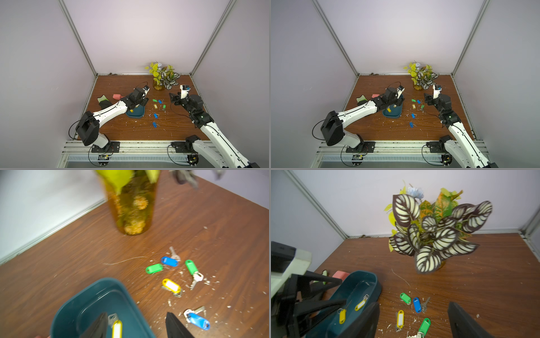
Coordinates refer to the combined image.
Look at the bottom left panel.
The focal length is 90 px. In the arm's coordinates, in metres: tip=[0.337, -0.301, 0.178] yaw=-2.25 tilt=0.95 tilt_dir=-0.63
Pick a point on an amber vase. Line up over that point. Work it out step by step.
Amber vase: at (131, 213)
Going straight down, the gripper lands at: (139, 313)
Error right in the picture ≈ -0.014 m
Error up in the picture ≈ 0.234 m
Picture right, in the arm's axes = (cos(yaw), sin(yaw)) = (cos(-2.25), sin(-2.25)) = (-0.628, -0.778)
Picture up, in the arm's axes = (-sin(yaw), cos(yaw)) = (0.778, -0.628)
Move = error right * picture right + error up * picture up = -0.014 * (-0.628, -0.778) + 0.234 * (0.778, -0.628) = (0.191, -0.136) m
New position = tip + move = (0.337, -0.301) + (0.191, -0.136) = (0.528, -0.437) m
Length of the move = sqrt(0.191^2 + (-0.136)^2) = 0.234 m
Already lined up (within 0.02 m)? 0.234 >= 0.02, so no
